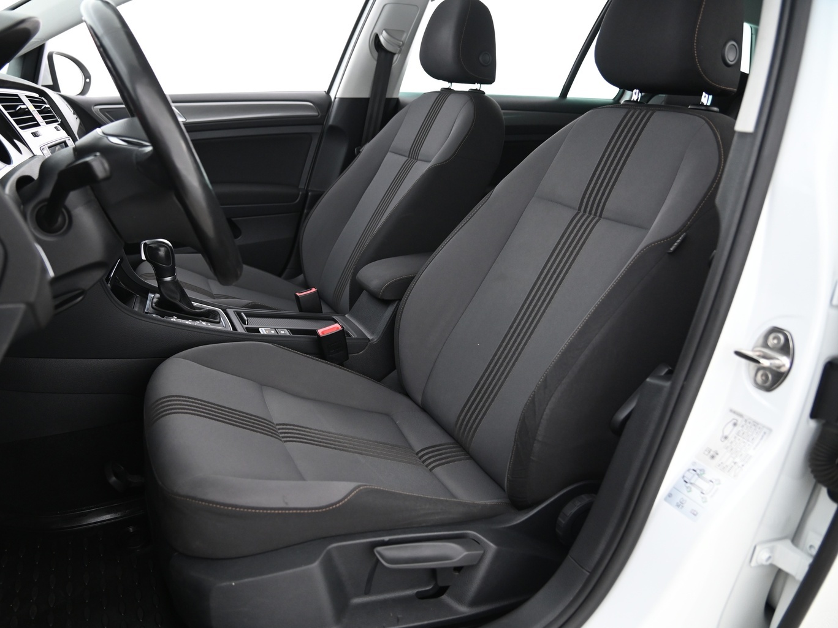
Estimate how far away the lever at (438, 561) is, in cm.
88.1
